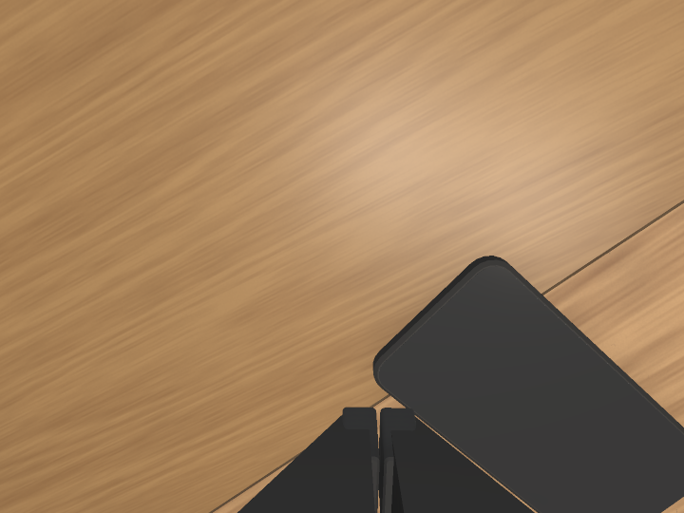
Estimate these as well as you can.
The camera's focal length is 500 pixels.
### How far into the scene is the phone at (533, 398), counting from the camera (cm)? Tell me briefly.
I'd estimate 20.0 cm.

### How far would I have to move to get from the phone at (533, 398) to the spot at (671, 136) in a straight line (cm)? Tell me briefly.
That's roughly 10.9 cm.

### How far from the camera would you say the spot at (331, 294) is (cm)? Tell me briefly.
19.7 cm, roughly.

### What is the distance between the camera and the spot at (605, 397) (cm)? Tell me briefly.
Roughly 20.0 cm.

